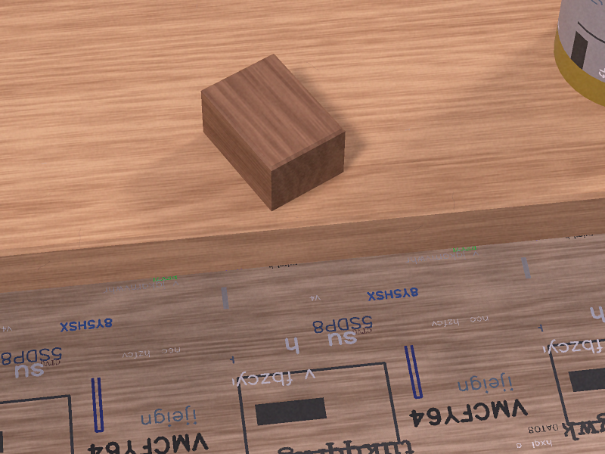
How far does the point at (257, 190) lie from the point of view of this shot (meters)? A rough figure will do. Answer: 0.74 m.
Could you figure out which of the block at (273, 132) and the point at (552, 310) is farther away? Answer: The point at (552, 310).
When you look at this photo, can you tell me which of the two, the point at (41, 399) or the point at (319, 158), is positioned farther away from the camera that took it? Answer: The point at (41, 399).
